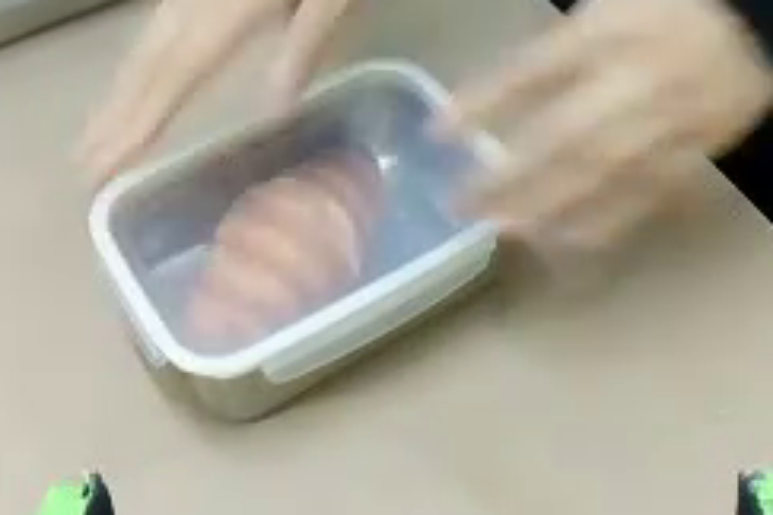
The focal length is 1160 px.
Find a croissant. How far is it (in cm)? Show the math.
Pixel: (287, 252)
Edge pixels: (196, 292), (381, 200)
Size in the image = sqrt((381 - 196)**2 + (292 - 200)**2) = 207 px
Physical size ~ 10.2 cm
Distance = focal length * physical size / size in the image = 1160 * 10.2 / 207 = 57.2 cm
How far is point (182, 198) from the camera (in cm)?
56.9
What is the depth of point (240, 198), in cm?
57.8
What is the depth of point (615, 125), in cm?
46.8
